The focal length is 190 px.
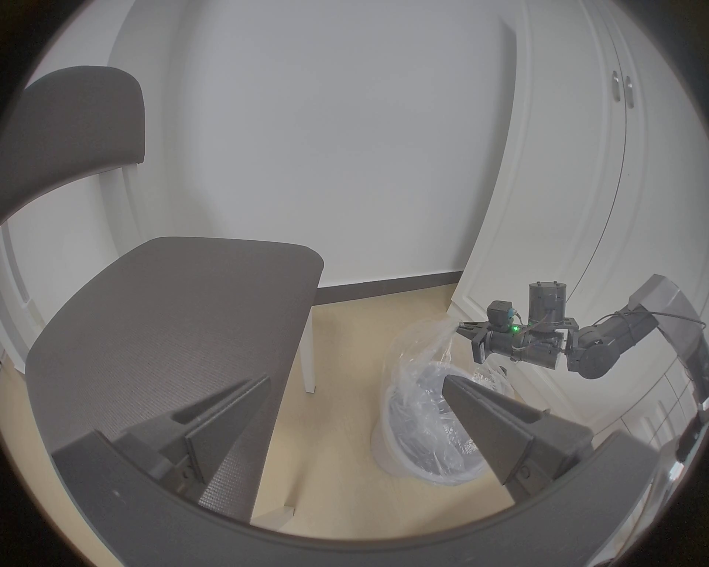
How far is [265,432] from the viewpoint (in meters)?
0.090

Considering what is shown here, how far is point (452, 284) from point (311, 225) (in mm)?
929

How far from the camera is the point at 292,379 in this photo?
0.534 meters

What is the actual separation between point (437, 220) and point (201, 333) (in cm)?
90.7

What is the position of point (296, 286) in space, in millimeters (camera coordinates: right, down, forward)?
(-63, 3, 205)

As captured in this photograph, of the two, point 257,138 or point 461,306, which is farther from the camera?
point 461,306

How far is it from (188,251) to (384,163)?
621 millimetres

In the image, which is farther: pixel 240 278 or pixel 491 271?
pixel 491 271

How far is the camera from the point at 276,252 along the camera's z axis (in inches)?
10.16

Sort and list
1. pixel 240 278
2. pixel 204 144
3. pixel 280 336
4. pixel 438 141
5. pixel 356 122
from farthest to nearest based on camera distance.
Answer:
pixel 438 141 > pixel 356 122 > pixel 204 144 > pixel 240 278 > pixel 280 336

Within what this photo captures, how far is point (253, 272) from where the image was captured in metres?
0.209

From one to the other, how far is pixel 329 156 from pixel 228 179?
0.311 metres

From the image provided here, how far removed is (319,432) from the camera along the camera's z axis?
414 mm

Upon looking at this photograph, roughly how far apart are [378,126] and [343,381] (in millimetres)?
821

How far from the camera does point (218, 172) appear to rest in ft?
1.392

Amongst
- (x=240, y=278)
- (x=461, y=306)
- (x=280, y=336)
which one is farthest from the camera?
(x=461, y=306)

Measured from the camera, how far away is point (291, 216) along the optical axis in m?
0.583

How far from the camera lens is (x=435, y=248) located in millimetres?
900

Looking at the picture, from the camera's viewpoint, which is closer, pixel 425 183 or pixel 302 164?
pixel 302 164

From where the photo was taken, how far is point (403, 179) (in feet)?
2.100

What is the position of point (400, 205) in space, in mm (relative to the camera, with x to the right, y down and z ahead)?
(178, -305, 699)

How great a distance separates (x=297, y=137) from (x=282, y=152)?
61 mm

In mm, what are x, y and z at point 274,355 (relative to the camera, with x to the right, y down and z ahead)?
(-59, 54, 132)
